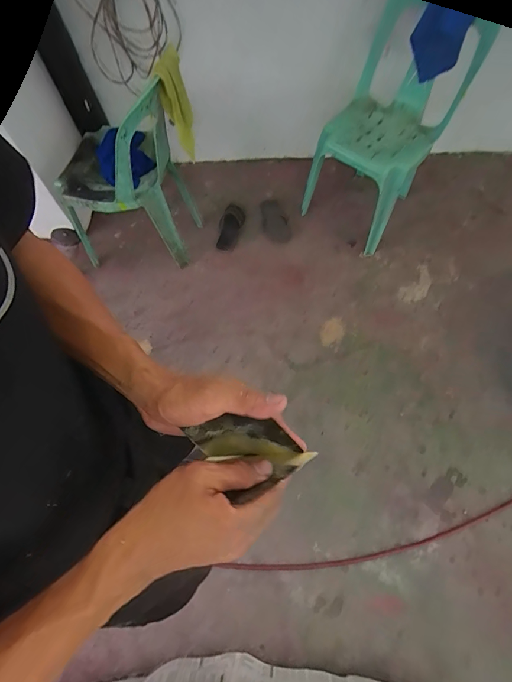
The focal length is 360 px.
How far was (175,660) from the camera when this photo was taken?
1.023 m

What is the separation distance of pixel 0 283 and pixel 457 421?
4.926ft

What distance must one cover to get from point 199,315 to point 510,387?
4.339 ft

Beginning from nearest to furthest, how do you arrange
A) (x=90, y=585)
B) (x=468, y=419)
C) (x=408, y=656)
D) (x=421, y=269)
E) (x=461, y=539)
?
(x=90, y=585) → (x=408, y=656) → (x=461, y=539) → (x=468, y=419) → (x=421, y=269)

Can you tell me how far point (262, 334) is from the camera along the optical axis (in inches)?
63.27

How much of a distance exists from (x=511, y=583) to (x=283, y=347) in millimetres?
1092

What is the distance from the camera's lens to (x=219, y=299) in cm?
165.9

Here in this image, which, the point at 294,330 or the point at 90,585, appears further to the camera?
the point at 294,330

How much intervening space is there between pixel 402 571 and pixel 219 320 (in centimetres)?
117.6

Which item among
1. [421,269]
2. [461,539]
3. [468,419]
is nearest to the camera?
[461,539]

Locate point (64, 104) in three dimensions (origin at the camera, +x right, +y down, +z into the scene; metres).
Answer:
(-0.972, -1.201, 1.818)

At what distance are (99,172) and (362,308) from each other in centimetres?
123.0

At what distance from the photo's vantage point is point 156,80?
1.069 meters

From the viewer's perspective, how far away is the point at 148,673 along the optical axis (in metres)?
1.011

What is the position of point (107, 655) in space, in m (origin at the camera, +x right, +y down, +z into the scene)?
(-0.426, 0.903, 1.028)

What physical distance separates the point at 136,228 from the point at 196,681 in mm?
1775

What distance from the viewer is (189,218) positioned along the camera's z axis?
6.390 feet

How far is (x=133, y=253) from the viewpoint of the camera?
183.3 cm

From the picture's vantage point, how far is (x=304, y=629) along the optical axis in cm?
106.9

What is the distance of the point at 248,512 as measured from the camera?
0.287 metres

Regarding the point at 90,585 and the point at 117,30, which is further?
the point at 117,30

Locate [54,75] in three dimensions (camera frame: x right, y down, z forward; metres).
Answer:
(-0.986, -1.299, 1.752)

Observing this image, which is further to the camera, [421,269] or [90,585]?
[421,269]
